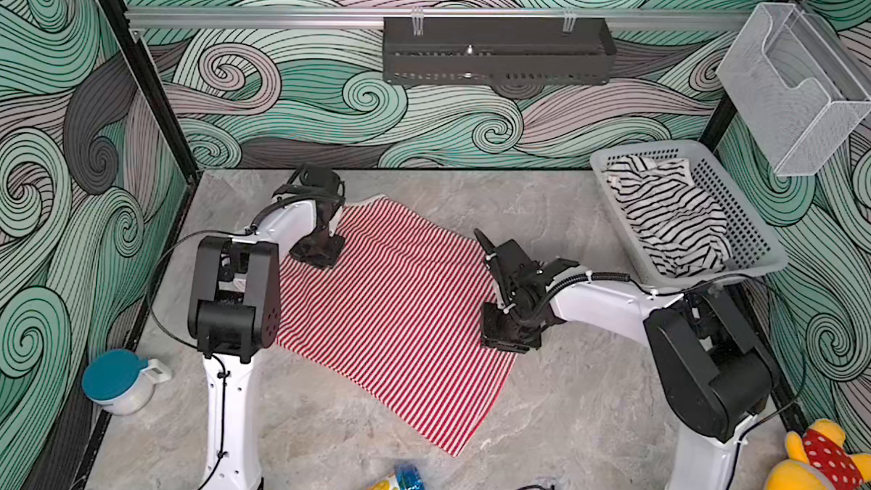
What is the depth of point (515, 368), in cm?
92.3
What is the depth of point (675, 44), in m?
1.025
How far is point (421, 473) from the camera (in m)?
0.819
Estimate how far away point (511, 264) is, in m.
0.785
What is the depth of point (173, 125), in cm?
114.7
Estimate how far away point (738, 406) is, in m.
0.500
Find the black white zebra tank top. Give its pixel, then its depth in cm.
(681, 226), 107.8 cm
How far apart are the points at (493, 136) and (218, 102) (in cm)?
61.7
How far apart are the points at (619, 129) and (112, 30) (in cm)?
105.2
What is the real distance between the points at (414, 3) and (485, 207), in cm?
45.2
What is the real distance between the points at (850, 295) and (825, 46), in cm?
39.5
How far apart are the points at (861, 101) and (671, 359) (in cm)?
55.6
